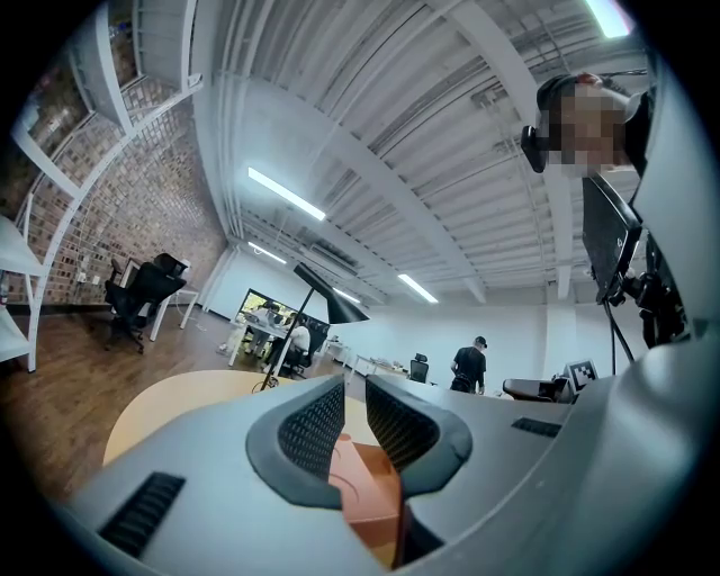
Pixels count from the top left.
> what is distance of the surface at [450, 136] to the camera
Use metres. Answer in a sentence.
The distance between the camera and the surface at [450, 136] comes out to 1.2 meters.
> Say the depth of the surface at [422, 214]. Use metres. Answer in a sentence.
From where the picture was taken, the surface at [422, 214] is about 2.0 meters away.
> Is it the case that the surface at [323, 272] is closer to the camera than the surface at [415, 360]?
No
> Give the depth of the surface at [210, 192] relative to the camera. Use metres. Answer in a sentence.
The surface at [210, 192] has a depth from the camera of 2.2 meters.
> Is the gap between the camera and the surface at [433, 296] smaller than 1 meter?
No
